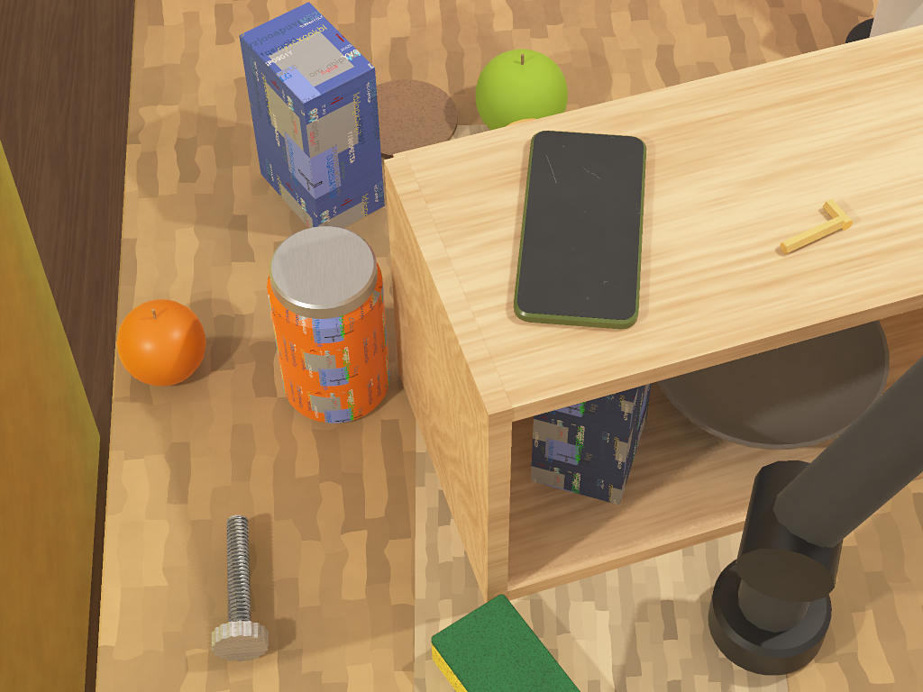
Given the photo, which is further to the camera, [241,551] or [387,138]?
[387,138]

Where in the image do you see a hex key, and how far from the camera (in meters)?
(819,230), 1.020 meters

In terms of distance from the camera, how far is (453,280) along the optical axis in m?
1.008

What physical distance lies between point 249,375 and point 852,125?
1.605ft

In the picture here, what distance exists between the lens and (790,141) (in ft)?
3.530

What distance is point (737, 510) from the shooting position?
1167 millimetres

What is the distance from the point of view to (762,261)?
39.96 inches

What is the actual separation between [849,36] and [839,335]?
33.4cm

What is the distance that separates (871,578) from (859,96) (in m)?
0.336

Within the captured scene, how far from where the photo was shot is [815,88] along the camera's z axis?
1105 millimetres

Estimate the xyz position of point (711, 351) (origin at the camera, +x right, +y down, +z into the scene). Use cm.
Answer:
(14.9, 0.3, 97.4)

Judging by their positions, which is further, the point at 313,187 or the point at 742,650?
the point at 313,187

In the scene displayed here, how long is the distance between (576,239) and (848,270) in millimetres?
169

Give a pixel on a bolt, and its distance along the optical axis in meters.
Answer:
[239,626], 1.091 meters

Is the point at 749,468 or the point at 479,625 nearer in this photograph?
the point at 479,625

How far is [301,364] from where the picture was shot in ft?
3.856

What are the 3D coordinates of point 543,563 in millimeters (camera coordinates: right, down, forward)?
(58, 152, 1142)

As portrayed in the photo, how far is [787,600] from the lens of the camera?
1.030m

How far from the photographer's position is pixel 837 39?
1.481 meters
